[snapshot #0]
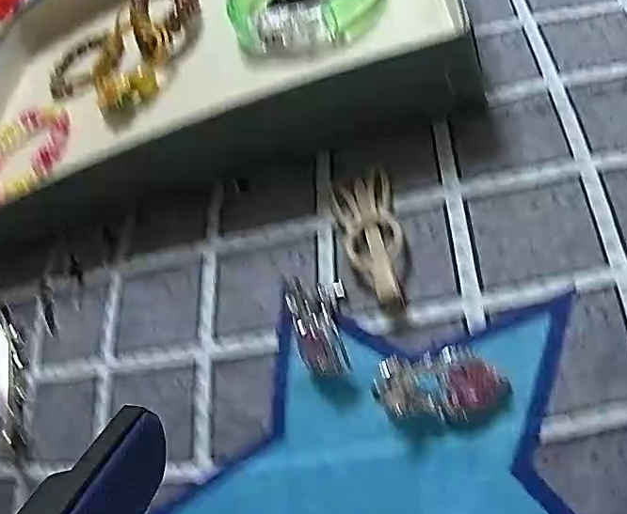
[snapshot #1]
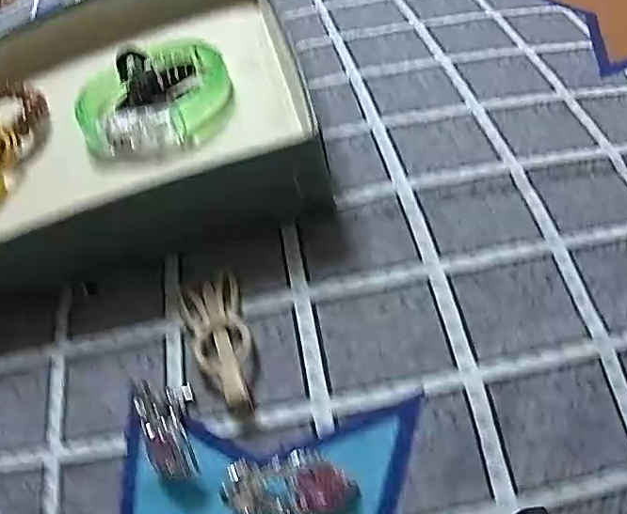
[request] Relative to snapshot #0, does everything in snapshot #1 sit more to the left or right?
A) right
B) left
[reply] B)
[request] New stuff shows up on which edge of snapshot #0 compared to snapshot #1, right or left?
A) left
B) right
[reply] A)
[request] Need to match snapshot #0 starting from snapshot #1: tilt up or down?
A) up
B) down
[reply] B)
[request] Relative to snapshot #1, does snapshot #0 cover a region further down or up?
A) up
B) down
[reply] B)
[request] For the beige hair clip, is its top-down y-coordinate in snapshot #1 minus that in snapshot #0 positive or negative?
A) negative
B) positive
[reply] B)
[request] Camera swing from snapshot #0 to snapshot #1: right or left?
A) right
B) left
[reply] A)
